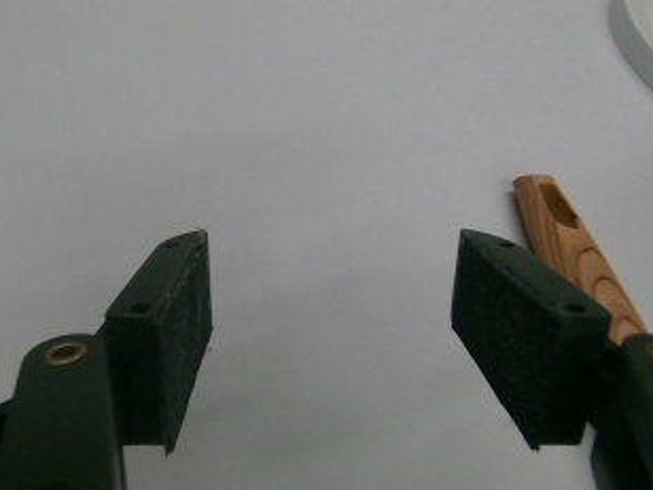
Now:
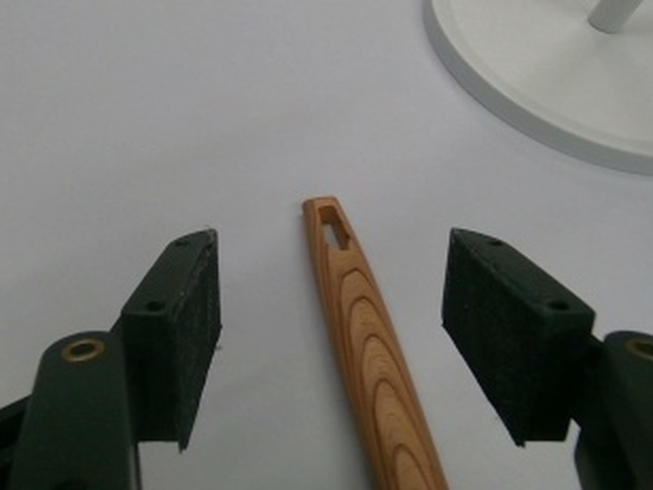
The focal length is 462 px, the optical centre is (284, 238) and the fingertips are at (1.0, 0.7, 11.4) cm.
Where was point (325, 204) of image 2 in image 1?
[544, 182]
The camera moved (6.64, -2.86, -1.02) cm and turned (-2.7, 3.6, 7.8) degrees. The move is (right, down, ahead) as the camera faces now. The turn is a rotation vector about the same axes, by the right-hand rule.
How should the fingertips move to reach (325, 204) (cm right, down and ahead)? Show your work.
Match in image 1: (544, 182)
Lens distortion: small
Without the rotation = (544, 182) rotated by (2.7, -3.6, -7.8) degrees = (498, 130)
Disparity in x = 498 - 325 = 173 px
Pixels from centre = 498 - 284 = 214 px
Depth = (focal length × move right - pixels from centre × move ahead) / disparity = (462 × 6.64 - 214 × (-1.02)) / 173 = (3067.68 - (-218.28)) / 173 = 3285.96 / 173 = 19.0 cm
Right of the camera = (x - centre x) × depth / focal length = (325 - 284) × 19.0 / 462 = 1.7 cm
Down from the camera = (y - centre y) × depth / focal length = (204 - 238) × 19.0 / 462 = -1.4 cm
Offset = (right, down, depth) - fingertips = (1.7, -1.4, 19.0) - (1.0, 0.7, 11.4) = (0.7, -2.1, 7.6) cm
Would closing now pinch that exact spot? no
